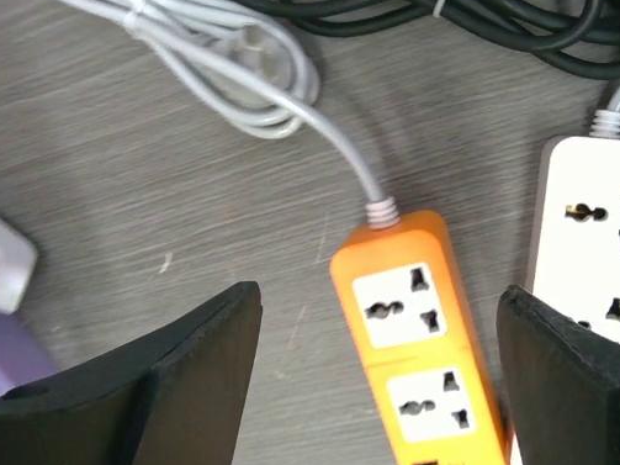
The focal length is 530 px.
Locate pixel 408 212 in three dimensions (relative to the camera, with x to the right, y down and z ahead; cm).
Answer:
(4.9, -1.0, 25.9)

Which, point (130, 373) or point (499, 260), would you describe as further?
point (499, 260)

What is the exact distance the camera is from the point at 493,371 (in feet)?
0.843

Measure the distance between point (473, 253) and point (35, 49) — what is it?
0.259m

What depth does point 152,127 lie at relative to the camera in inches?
11.67

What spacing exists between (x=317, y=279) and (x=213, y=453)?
16.9 cm

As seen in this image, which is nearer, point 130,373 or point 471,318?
point 130,373

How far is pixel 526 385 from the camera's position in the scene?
0.111 m

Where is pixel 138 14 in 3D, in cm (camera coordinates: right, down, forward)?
(-7.9, -10.3, 26.3)

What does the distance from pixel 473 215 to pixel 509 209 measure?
17mm

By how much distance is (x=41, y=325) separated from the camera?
0.344 metres

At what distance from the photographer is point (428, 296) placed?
0.220 m

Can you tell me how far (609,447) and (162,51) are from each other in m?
0.258

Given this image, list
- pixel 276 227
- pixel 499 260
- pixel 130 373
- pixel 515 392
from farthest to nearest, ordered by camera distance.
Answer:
pixel 276 227 > pixel 499 260 > pixel 515 392 > pixel 130 373

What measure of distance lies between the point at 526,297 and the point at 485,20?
0.144m

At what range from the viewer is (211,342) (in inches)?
4.45

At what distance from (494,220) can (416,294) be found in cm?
5.9

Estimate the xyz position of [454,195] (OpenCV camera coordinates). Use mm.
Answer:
(70, -18, 251)

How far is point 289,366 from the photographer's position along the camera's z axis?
0.295m

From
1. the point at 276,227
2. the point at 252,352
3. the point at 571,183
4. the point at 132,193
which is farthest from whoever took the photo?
the point at 132,193

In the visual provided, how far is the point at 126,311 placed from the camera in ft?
1.058

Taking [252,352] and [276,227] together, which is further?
[276,227]

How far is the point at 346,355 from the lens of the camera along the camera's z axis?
283 millimetres
